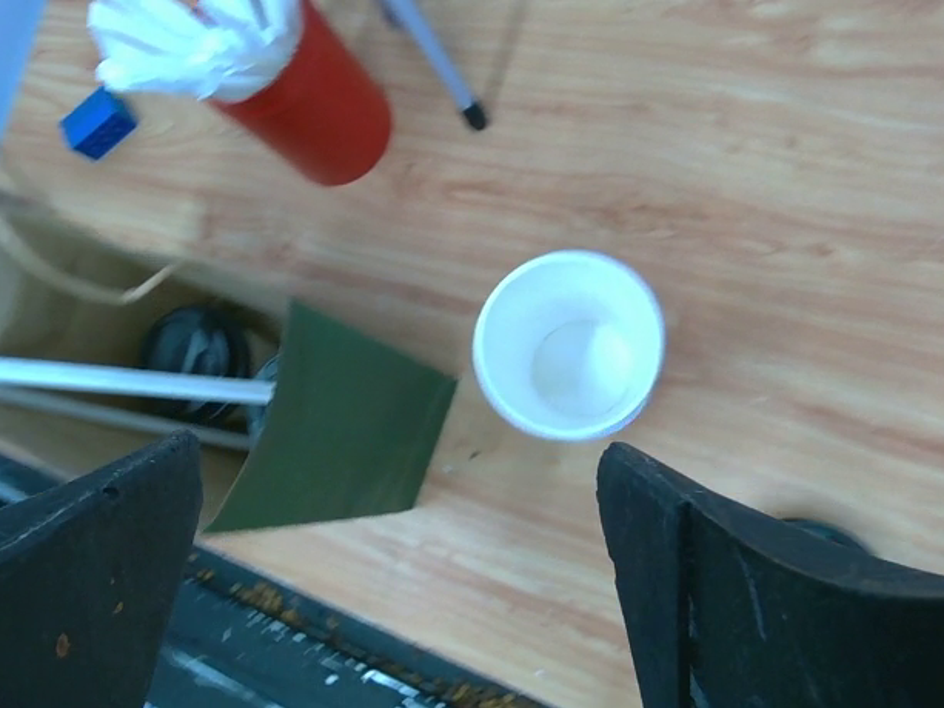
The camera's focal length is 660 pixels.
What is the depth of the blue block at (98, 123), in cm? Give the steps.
Physical size ≈ 6.9 cm
Endpoints: (72, 147), (123, 102)
Size in the image = √((123 - 72)² + (147 - 102)²) = 68 px
Distance = focal length × physical size / size in the image = 660 × 6.9 / 68 = 67.0 cm
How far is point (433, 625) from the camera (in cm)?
51.5
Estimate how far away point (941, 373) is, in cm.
42.8
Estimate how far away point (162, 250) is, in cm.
65.2
